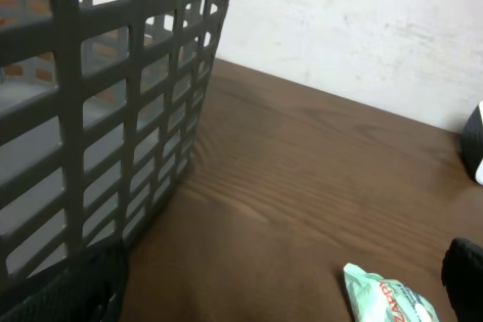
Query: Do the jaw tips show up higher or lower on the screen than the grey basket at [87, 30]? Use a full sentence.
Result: The jaw tips are lower in the image.
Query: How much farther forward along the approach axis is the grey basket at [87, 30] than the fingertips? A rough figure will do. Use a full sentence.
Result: Counting only the direction the gripper points, the grey basket is ahead of the jaw tips by 37 mm.
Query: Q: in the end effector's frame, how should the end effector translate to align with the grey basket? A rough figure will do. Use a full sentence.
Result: Depth aside, aligning with the grey basket needs a move of 61 mm to the left and 57 mm up.
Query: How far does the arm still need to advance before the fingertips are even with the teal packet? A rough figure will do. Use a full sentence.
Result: The approach depth from the fingertips to the teal packet is about 91 mm.
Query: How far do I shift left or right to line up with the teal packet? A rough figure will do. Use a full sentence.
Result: Laterally, the teal packet lies away from the gripper tips by 74 mm to the right.
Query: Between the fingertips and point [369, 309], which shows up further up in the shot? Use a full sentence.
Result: The fingertips are further up in the shot.
